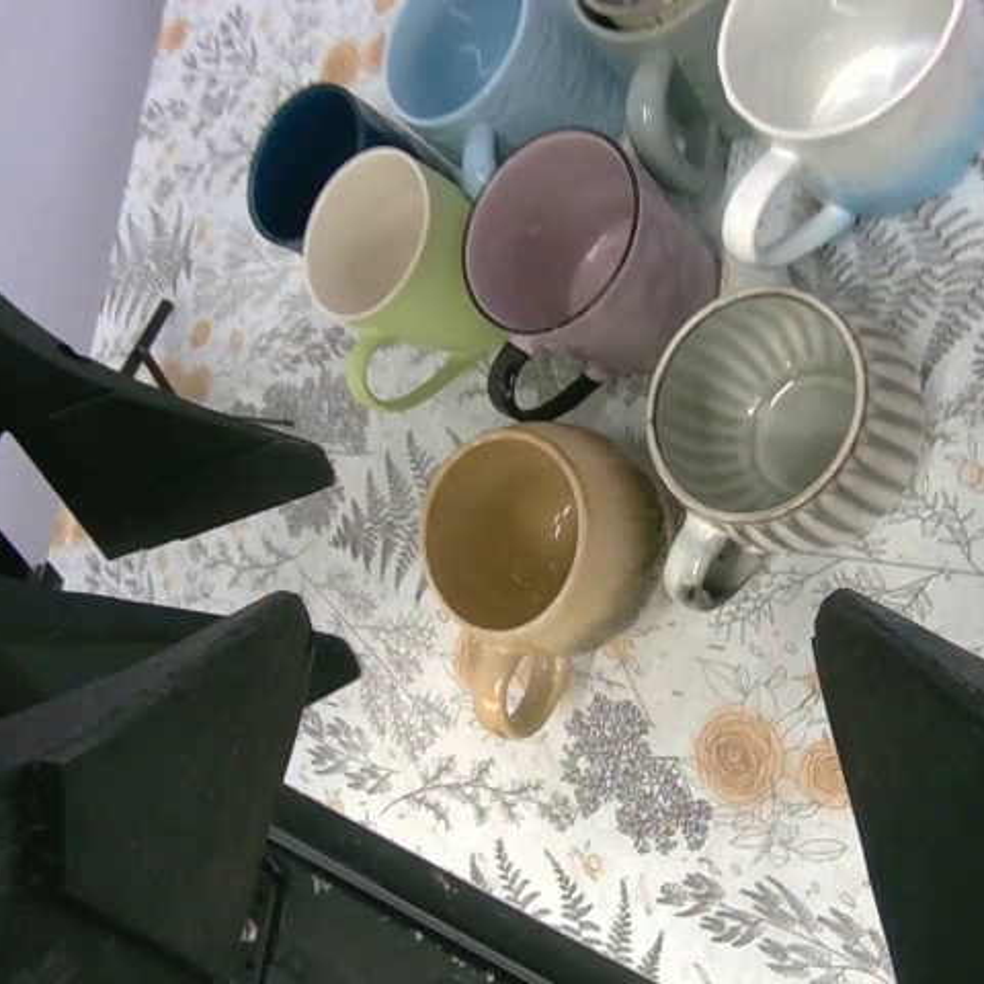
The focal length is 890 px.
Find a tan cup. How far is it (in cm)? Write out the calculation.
Position in the image: (542, 507)
Opposite edges: (445, 607), (659, 530)
Size in pixels = sqrt((659 - 445)^2 + (607 - 530)^2) = 227 px
Real size ≈ 9.6 cm
Depth = focal length * real size / size in pixels = 890 * 9.6 / 227 = 37.6 cm
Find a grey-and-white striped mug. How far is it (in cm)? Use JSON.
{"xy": [784, 398], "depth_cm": 39.0}
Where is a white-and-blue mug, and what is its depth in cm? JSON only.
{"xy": [855, 76], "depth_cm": 39.2}
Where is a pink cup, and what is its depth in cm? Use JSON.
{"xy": [554, 236], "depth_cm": 43.2}
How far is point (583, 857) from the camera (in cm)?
42.1
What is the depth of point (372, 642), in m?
0.514
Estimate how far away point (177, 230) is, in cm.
68.0
